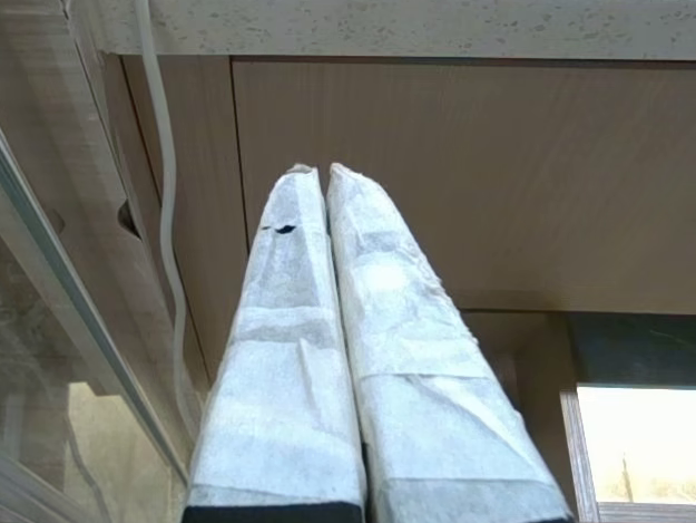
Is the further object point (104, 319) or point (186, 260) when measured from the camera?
point (186, 260)

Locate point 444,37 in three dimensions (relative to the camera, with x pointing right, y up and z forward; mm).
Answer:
(41, 99, 321)

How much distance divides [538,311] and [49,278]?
46.5 centimetres

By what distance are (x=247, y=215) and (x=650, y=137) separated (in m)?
0.25

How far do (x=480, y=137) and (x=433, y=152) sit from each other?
1.13 inches

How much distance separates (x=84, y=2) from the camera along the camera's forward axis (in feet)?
0.95

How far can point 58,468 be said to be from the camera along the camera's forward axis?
38.0 cm

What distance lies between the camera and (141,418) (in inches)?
24.33

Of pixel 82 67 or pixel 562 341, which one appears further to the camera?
pixel 562 341

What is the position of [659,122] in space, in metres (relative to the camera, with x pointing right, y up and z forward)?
(0.170, 0.078, 0.421)

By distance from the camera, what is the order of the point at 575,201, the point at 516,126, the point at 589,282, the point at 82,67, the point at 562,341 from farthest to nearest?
the point at 562,341, the point at 589,282, the point at 575,201, the point at 516,126, the point at 82,67

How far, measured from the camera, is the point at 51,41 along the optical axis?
0.936ft

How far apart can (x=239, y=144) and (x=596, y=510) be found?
0.44 m

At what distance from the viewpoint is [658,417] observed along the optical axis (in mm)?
838

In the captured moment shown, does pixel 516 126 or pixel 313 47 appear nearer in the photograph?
pixel 313 47

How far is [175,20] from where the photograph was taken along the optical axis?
30.2 centimetres

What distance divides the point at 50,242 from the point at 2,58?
10.7 cm

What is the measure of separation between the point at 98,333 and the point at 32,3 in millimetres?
245

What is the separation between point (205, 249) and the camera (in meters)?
0.54

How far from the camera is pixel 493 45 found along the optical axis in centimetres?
32.7

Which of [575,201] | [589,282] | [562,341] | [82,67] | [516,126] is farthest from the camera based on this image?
[562,341]

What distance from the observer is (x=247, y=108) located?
1.308 ft

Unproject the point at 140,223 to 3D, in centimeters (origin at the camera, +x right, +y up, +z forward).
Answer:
(-12.6, 2.3, 42.7)
